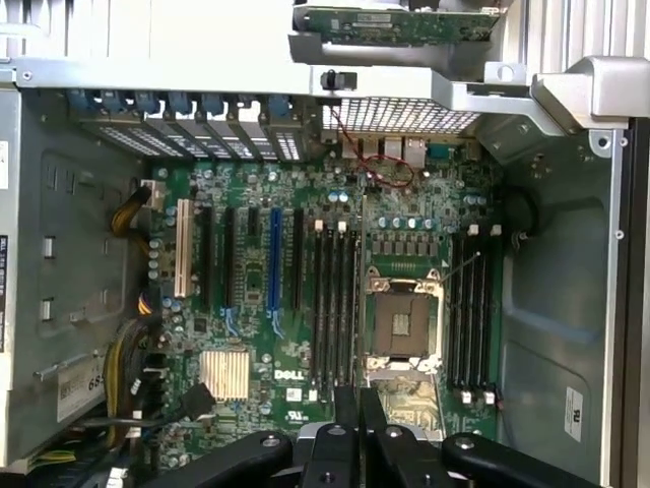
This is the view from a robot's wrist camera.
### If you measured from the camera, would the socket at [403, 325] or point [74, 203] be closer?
point [74, 203]

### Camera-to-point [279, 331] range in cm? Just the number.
36.3

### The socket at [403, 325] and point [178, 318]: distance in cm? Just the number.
20.6

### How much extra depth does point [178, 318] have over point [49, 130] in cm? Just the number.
12.6

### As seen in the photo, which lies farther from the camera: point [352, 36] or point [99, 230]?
point [352, 36]

